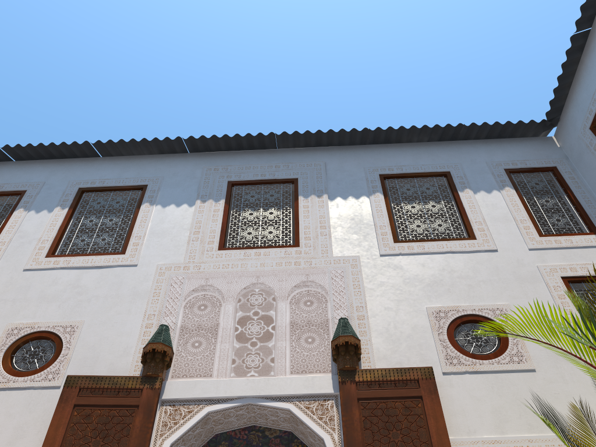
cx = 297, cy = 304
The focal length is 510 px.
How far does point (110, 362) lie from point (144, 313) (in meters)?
0.44

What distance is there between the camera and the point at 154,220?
14.2 ft

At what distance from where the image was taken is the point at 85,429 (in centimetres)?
288

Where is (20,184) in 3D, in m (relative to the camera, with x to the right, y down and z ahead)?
(-2.62, -1.13, 4.80)

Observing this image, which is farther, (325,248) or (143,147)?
(143,147)

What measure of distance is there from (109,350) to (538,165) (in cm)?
398

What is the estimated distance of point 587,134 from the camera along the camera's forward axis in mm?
4378

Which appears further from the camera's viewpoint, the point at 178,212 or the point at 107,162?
the point at 107,162

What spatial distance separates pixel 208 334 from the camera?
3431 millimetres

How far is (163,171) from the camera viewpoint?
191 inches

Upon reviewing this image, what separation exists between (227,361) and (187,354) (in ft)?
0.93

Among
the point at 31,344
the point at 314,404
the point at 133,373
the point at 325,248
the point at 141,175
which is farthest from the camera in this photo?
the point at 141,175

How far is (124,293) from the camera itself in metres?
3.75

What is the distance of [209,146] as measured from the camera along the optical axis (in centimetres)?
509

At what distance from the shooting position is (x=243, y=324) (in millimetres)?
3481

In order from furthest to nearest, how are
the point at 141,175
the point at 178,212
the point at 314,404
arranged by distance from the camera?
the point at 141,175 > the point at 178,212 > the point at 314,404

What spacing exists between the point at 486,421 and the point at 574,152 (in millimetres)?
3019

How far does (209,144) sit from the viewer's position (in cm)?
504

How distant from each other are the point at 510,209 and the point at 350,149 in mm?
1624

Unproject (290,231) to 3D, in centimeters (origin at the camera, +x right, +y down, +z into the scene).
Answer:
(-8, -83, 581)

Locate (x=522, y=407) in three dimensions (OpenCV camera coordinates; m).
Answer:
(1.31, 0.60, 2.96)

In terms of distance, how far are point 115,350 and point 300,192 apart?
83.4 inches

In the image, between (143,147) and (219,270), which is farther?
(143,147)
